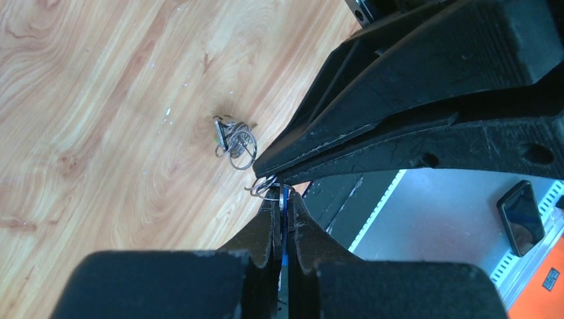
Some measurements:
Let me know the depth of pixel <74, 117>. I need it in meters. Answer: 0.316 m
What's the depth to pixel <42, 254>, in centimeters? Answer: 33.9 cm
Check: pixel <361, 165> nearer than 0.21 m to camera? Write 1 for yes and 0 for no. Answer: 1
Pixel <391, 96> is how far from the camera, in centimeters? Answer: 8.9 cm
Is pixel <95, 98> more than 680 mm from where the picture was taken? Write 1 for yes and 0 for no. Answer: 0
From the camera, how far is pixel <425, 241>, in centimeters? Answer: 51.1 cm
